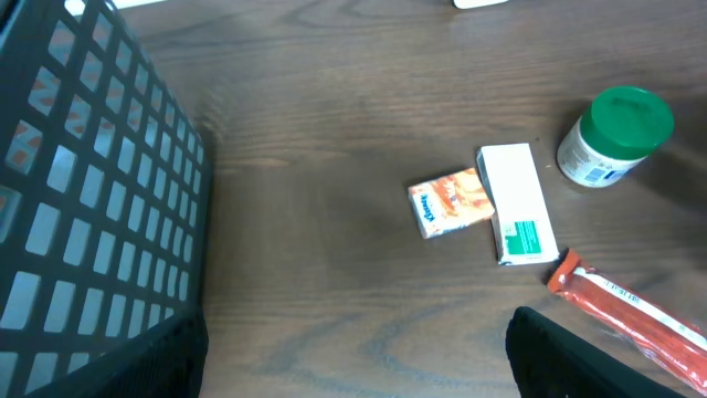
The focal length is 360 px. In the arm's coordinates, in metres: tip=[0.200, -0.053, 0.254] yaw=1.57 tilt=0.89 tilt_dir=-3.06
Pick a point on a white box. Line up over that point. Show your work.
White box: at (526, 247)
Spot straight below the gripper: (382, 353)
Offset right in the image ≈ 0.139 m
Offset up in the image ≈ 0.093 m
Image right, in the arm's axes = (cos(yaw), sin(yaw)) = (cos(1.57), sin(1.57)) = (0.001, 1.000)
Image up, in the arm's axes = (-sin(yaw), cos(yaw)) = (-1.000, 0.001)
Move = offset right × image right + offset up × image up = 0.139 × (0.001, 1.000) + 0.093 × (-1.000, 0.001) = (-0.093, 0.139) m
New position = tip + move = (0.200, -0.053) + (-0.093, 0.139) = (0.107, 0.086) m
Length of the move = √((-0.093)² + 0.139²) = 0.167 m
Lined up to begin with (within 0.02 m)? 0.167 ≥ 0.02, so no
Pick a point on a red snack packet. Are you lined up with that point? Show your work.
Red snack packet: at (668, 341)
Spot straight below the gripper: (382, 353)
Offset right in the image ≈ 0.251 m
Offset up in the image ≈ 0.010 m
Image right, in the arm's axes = (cos(yaw), sin(yaw)) = (cos(1.57), sin(1.57)) = (0.001, 1.000)
Image up, in the arm's axes = (-sin(yaw), cos(yaw)) = (-1.000, 0.001)
Move = offset right × image right + offset up × image up = 0.251 × (0.001, 1.000) + 0.010 × (-1.000, 0.001) = (-0.010, 0.251) m
New position = tip + move = (0.200, -0.053) + (-0.010, 0.251) = (0.190, 0.198) m
Length of the move = √((-0.010)² + 0.251²) = 0.251 m
Lined up (within 0.02 m)? 0.251 ≥ 0.02, so no
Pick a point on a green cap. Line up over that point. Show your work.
Green cap: at (626, 123)
Spot straight below the gripper: (382, 353)
Offset right in the image ≈ 0.221 m
Offset up in the image ≈ 0.184 m
Image right, in the arm's axes = (cos(yaw), sin(yaw)) = (cos(1.57), sin(1.57)) = (0.001, 1.000)
Image up, in the arm's axes = (-sin(yaw), cos(yaw)) = (-1.000, 0.001)
Move = offset right × image right + offset up × image up = 0.221 × (0.001, 1.000) + 0.184 × (-1.000, 0.001) = (-0.184, 0.221) m
New position = tip + move = (0.200, -0.053) + (-0.184, 0.221) = (0.016, 0.168) m
Length of the move = √((-0.184)² + 0.221²) = 0.288 m
Lined up to begin with (within 0.02 m)? 0.288 ≥ 0.02, so no
